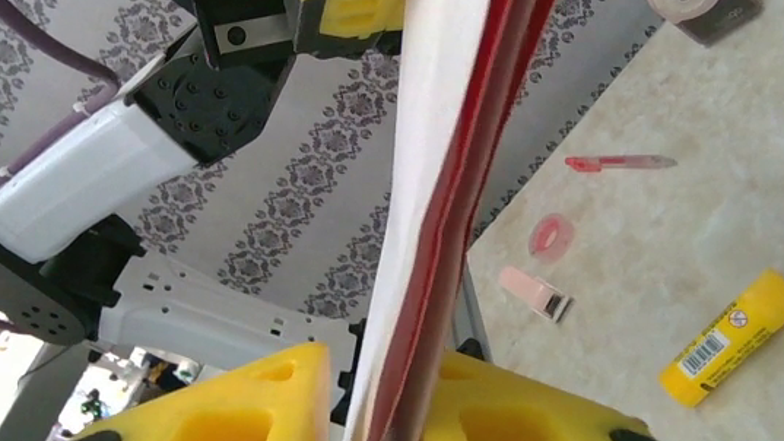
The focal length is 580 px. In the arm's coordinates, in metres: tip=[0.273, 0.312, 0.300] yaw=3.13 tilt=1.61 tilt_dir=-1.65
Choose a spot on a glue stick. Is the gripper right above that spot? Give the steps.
Glue stick: pixel (773, 300)
Going straight down, the gripper lands: below the picture
Offset right in the picture ≈ 0.024 m
Offset up in the picture ≈ 0.195 m
Picture right, in the arm's axes = (cos(yaw), sin(yaw)) = (cos(3.13), sin(3.13)) = (-1.000, 0.012)
Picture up, in the arm's axes = (-sin(yaw), cos(yaw)) = (-0.012, -1.000)
Move = offset right · picture right + offset up · picture up = 0.024 · (-1.000, 0.012) + 0.195 · (-0.012, -1.000) = (-0.026, -0.195) m
Target = tip + move = (0.273, 0.312) + (-0.026, -0.195) = (0.247, 0.117) m
Distance to move = √((-0.026)² + (-0.195)²) = 0.197 m
Lined up (within 0.02 m)? 0.197 ≥ 0.02, so no
